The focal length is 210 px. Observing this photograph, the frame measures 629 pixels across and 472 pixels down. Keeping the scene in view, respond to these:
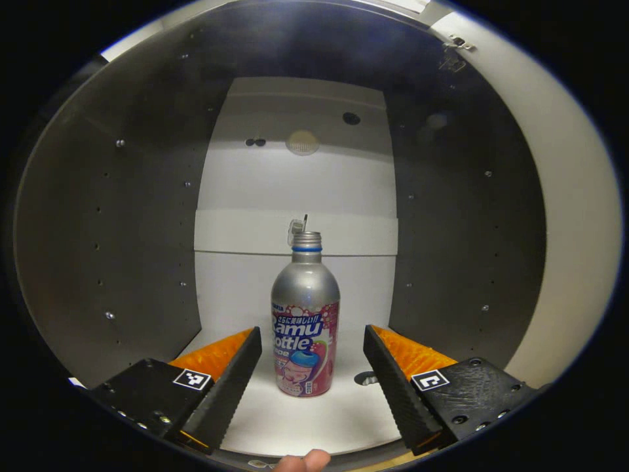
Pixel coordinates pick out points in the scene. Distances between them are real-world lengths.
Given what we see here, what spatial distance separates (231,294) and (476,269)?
0.313m

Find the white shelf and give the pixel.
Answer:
(295, 419)

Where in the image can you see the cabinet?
(118, 249)

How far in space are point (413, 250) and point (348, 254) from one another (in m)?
0.096

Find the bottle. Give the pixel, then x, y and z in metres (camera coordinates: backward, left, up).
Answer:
[305, 320], at (-0.157, 0.007, -0.078)

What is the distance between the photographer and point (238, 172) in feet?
0.963

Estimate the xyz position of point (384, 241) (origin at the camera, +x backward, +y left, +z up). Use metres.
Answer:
(-0.312, -0.108, -0.010)

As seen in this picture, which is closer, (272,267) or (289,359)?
(289,359)

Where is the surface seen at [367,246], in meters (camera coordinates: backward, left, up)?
(-0.308, -0.079, -0.019)

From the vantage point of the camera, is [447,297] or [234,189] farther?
[234,189]

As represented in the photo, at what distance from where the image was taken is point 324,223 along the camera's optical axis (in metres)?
0.302

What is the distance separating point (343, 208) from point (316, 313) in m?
0.195

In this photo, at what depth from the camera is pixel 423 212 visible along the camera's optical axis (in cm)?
25.5

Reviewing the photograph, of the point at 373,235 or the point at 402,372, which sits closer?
the point at 402,372

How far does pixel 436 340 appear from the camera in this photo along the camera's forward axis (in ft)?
0.638

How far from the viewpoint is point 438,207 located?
222mm

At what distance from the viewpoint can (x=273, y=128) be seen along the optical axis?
310mm

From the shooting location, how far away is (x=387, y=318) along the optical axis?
1.034 feet

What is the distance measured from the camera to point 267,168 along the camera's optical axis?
0.301m

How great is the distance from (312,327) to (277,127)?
0.339 metres
